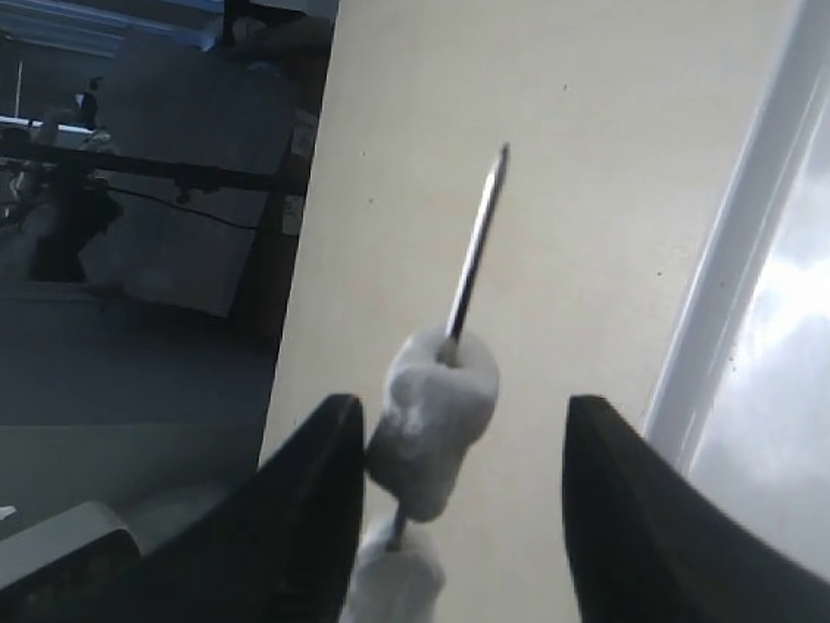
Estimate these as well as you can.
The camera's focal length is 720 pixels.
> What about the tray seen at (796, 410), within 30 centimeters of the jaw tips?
Yes.
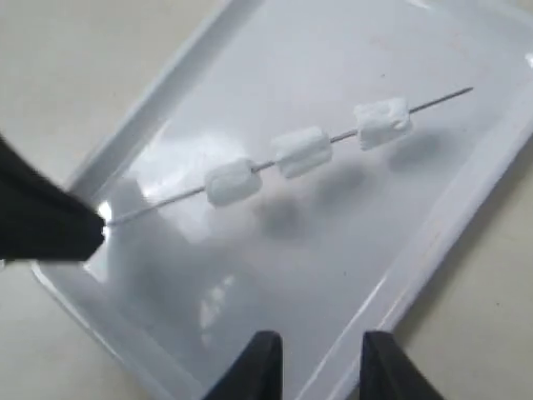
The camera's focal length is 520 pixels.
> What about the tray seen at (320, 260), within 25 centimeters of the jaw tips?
Yes.
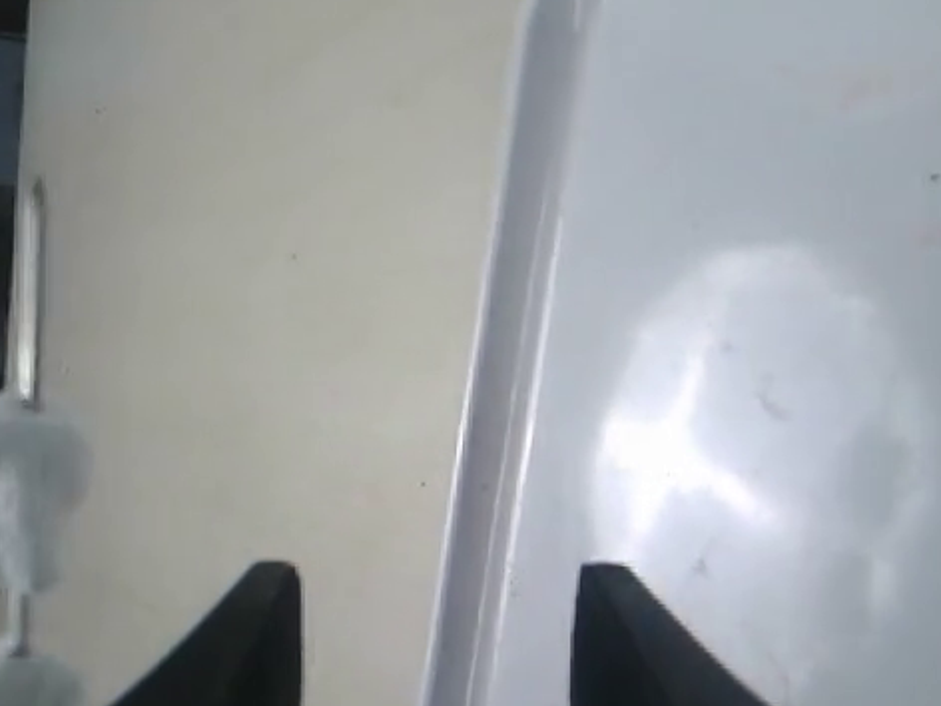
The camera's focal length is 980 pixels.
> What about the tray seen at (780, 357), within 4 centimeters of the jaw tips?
No.
